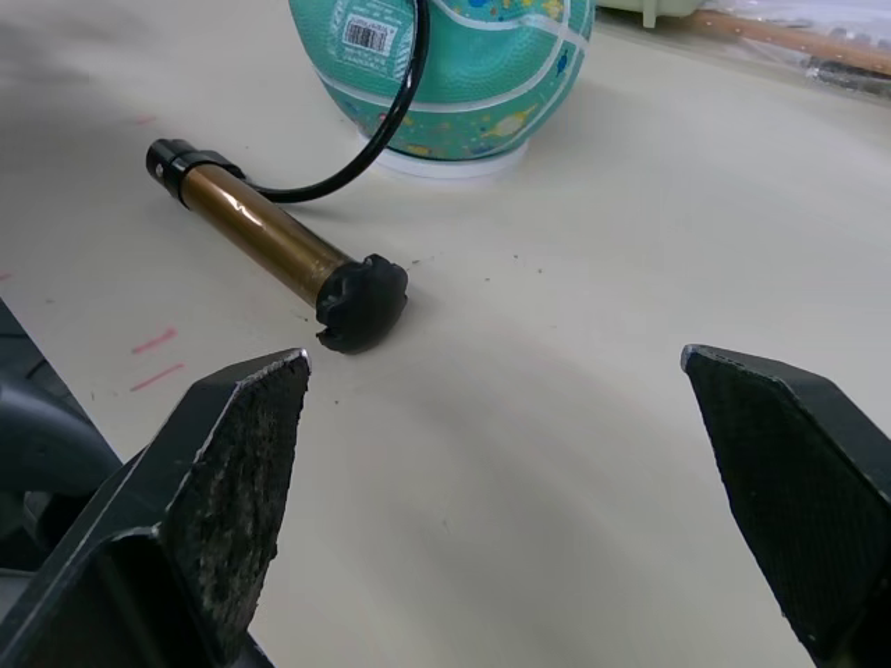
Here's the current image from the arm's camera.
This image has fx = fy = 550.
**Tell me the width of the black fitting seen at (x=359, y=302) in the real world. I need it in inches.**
1.3 in

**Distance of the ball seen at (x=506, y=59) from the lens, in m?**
0.267 m from the camera.

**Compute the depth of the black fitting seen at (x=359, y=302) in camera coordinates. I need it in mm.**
About 225 mm from the camera.

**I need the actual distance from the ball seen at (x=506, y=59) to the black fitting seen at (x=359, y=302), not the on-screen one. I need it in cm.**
Roughly 14.5 cm.

